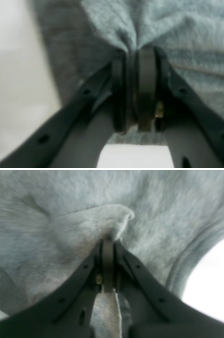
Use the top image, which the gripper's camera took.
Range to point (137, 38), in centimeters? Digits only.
11.7
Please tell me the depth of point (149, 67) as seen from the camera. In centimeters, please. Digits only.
9.6
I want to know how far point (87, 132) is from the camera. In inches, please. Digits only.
3.2
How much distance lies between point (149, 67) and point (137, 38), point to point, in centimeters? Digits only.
2.9
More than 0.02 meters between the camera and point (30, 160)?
Yes.
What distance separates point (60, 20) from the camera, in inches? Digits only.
5.6
